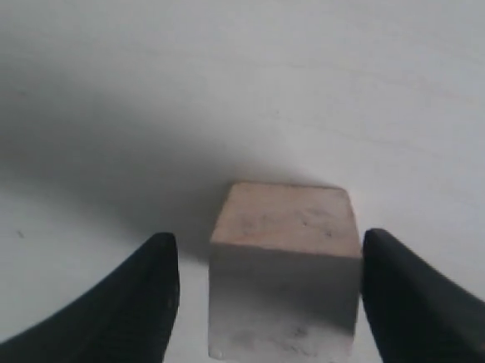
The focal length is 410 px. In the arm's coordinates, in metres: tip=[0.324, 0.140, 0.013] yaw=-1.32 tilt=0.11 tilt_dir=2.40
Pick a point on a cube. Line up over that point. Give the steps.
Cube: at (287, 268)
Spot straight below the gripper: (270, 263)
Gap right in the picture ~ 0.005 m
Gap up in the picture ~ 0.009 m
Picture right, in the arm's axes = (cos(yaw), sin(yaw)) = (cos(-1.32), sin(-1.32)) = (0.248, -0.969)
Picture up, in the arm's axes = (-sin(yaw), cos(yaw)) = (0.969, 0.248)
Move = gap right * picture right + gap up * picture up = 0.005 * (0.248, -0.969) + 0.009 * (0.969, 0.248) = (0.010, -0.003) m
New position = tip + move = (0.324, 0.140) + (0.010, -0.003) = (0.334, 0.137) m
Length of the move = sqrt(0.010**2 + (-0.003)**2) = 0.010 m
Lined up already (within 0.02 m)? 0.010 < 0.02, so yes
